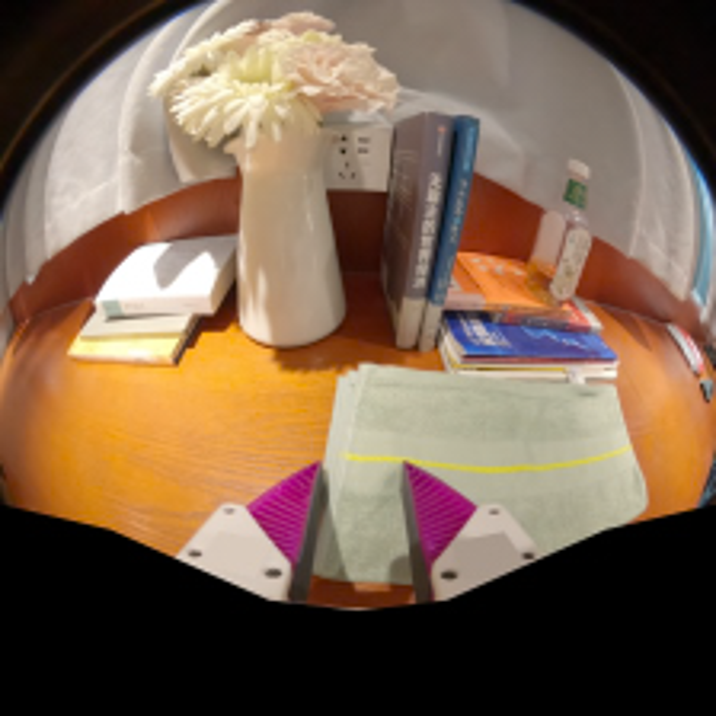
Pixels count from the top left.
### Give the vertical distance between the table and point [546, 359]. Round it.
It's 2 centimetres up.

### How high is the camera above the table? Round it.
The camera is at 20 centimetres.

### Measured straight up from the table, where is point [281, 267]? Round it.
It's 9 centimetres up.

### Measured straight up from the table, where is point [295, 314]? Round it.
It's 4 centimetres up.

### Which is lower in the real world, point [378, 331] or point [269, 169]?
It's point [378, 331].

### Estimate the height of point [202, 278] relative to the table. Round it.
Its height is 6 centimetres.

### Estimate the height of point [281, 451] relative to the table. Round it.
Its height is 0 centimetres.

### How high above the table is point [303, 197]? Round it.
Its height is 15 centimetres.

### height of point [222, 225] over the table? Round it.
It's 9 centimetres up.

